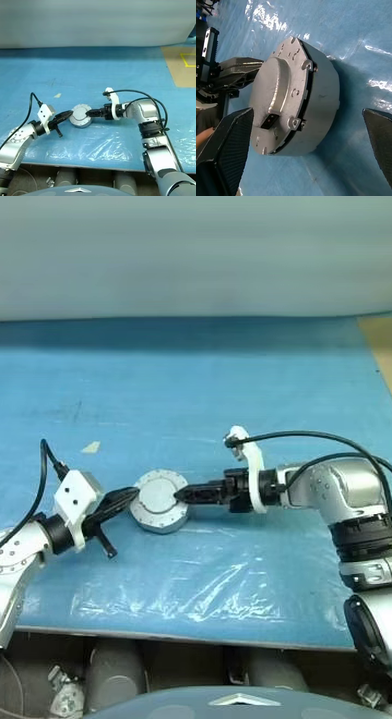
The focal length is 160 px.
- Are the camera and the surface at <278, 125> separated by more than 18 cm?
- No.
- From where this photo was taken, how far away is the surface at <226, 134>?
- 6.5 cm.
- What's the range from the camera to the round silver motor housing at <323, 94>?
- 9.9 cm.
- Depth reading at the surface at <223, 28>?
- 49.5 cm.
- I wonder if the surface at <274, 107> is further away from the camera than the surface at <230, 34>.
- No.
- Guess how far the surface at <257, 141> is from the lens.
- 11.6 cm.
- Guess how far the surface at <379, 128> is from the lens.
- 8.2 cm.
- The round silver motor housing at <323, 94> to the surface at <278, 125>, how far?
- 3.5 cm.
